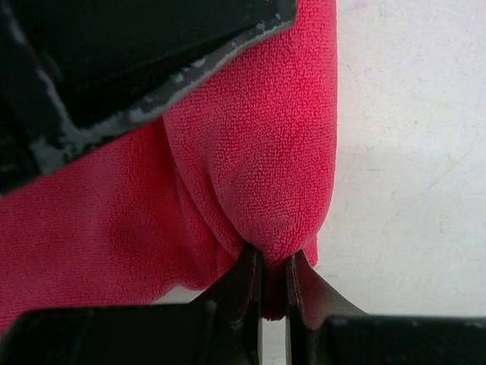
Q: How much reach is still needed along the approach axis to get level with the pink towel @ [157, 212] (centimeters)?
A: roughly 0.9 cm
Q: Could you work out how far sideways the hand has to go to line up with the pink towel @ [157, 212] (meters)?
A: 0.051 m left
